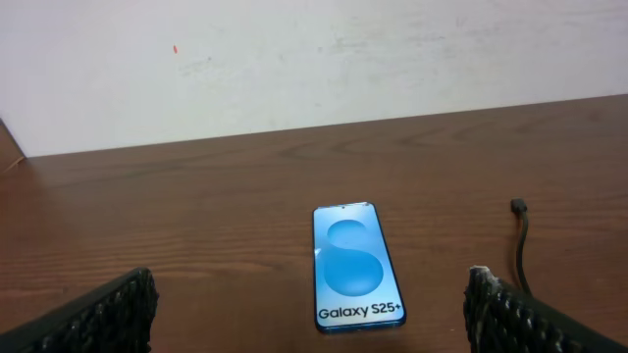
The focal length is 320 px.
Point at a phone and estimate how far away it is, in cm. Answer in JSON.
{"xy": [358, 300], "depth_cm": 27.0}
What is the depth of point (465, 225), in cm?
34.8
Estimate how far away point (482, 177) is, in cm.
42.3
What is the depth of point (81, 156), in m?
0.604
